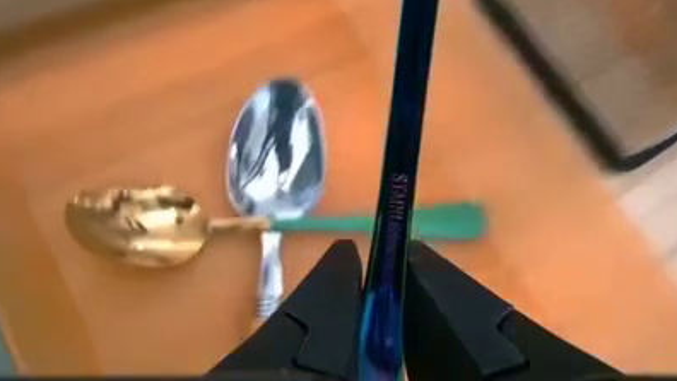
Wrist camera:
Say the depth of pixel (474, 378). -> 64 mm
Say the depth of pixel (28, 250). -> 203 mm
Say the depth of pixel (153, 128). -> 237 mm
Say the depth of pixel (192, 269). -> 222 mm
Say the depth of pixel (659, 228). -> 273 mm
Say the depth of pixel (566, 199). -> 268 mm
